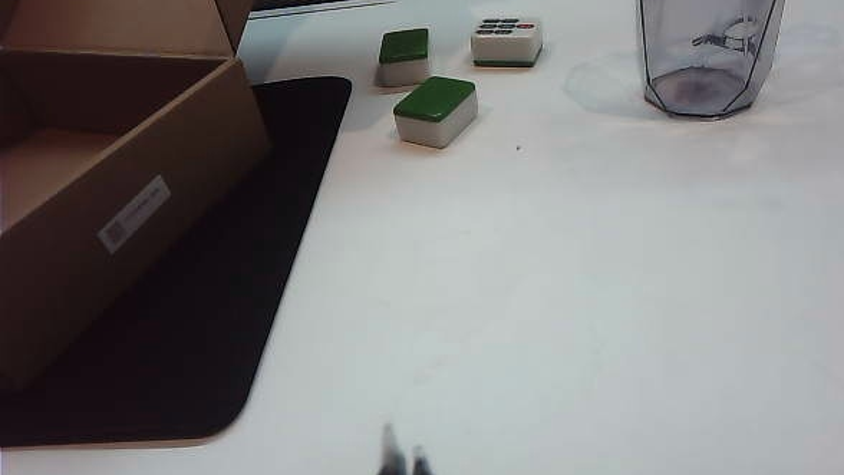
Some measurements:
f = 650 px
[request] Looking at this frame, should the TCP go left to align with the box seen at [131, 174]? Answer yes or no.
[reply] yes
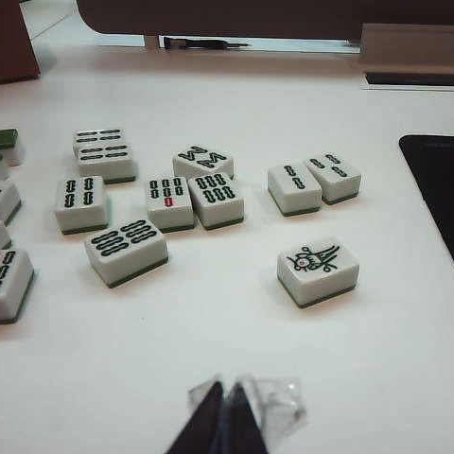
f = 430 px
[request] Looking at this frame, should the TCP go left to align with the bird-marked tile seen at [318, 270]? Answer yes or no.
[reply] no
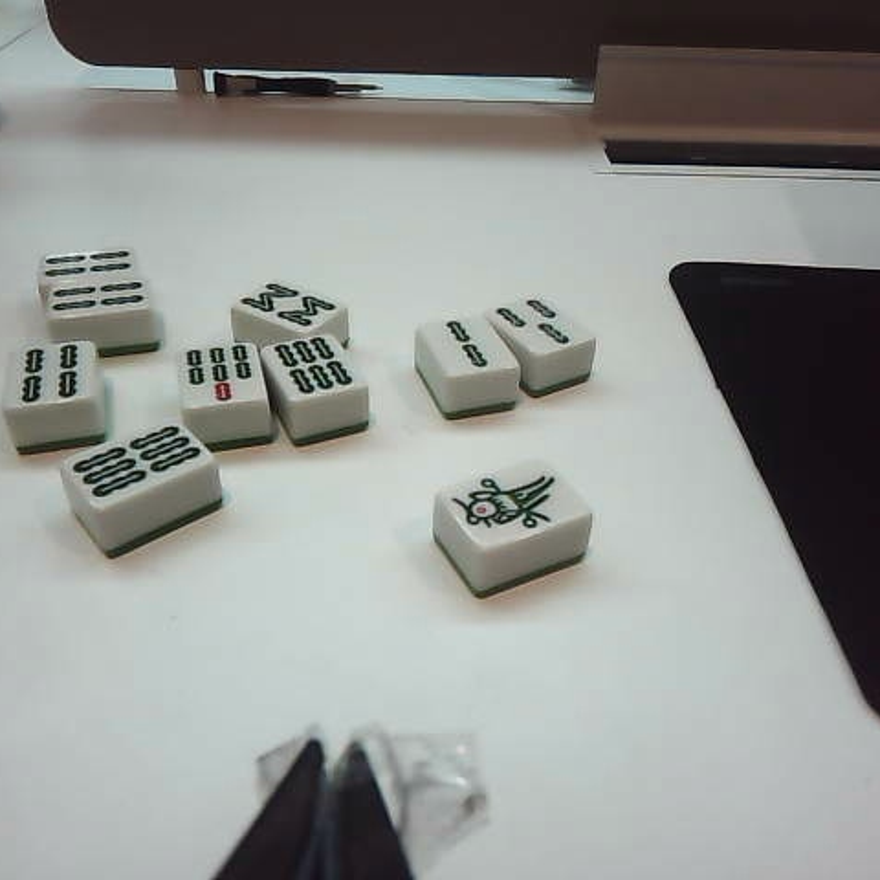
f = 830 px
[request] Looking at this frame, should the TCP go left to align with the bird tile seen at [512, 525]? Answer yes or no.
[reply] no
